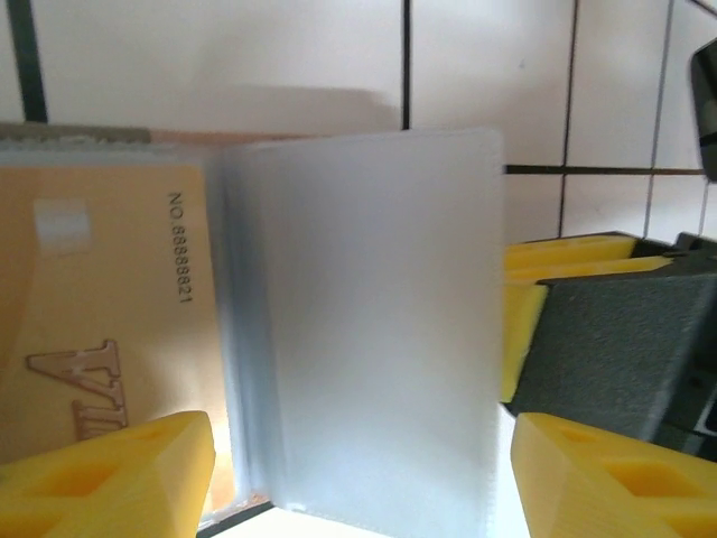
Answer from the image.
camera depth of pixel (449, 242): 3.5 inches.
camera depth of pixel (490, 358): 3.6 inches.
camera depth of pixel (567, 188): 8.2 inches.
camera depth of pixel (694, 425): 4.2 inches.
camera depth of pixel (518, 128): 7.1 inches.
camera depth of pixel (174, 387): 4.1 inches.
